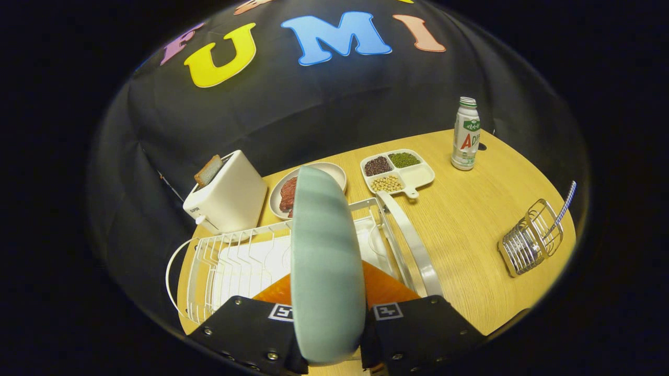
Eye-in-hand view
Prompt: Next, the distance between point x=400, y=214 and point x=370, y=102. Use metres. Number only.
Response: 0.533

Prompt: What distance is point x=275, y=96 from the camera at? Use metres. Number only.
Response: 0.440

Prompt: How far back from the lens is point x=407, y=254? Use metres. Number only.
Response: 0.245

